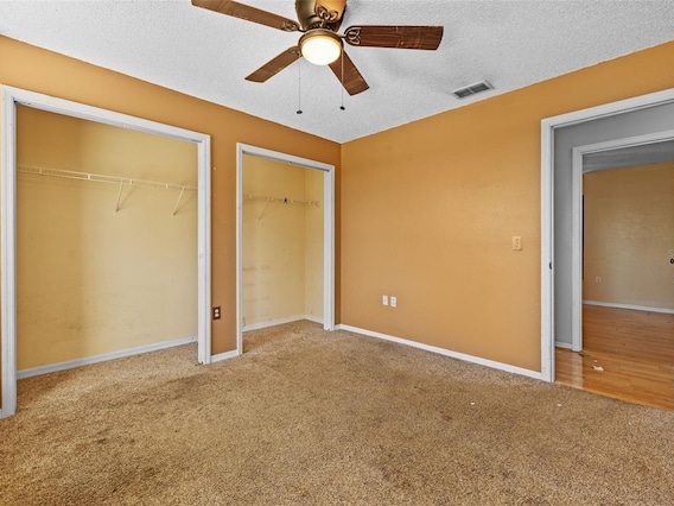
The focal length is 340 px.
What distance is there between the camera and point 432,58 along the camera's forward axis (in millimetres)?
2571

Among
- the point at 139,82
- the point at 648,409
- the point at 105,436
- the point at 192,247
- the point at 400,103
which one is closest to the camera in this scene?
the point at 105,436

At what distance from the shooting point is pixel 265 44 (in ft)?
7.80

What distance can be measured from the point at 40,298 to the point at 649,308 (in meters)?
8.65

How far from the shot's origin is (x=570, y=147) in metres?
3.87

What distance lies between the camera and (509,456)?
1.85 m

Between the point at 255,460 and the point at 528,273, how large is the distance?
263 centimetres

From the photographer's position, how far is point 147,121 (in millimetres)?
2895

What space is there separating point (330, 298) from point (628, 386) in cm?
305

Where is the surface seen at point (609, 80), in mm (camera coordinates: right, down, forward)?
(2087, -1326, 2632)

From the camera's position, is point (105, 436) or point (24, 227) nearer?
point (105, 436)

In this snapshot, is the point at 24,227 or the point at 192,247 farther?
the point at 192,247

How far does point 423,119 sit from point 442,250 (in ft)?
4.81

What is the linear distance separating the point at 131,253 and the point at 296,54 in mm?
2818

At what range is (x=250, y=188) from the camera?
4576 mm

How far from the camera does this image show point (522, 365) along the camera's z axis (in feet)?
10.0

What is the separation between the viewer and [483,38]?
7.63 ft

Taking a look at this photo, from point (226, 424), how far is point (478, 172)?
3072mm

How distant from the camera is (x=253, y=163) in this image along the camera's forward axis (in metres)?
4.58

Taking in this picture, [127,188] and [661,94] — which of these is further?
[127,188]

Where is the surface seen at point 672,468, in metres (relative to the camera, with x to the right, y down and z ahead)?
(1.73, 1.11, 1.77)

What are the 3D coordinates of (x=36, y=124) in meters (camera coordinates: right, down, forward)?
(-2.70, -1.15, 2.97)

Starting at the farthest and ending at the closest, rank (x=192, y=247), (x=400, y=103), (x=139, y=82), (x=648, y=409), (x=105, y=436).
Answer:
(x=192, y=247) > (x=400, y=103) > (x=139, y=82) > (x=648, y=409) > (x=105, y=436)
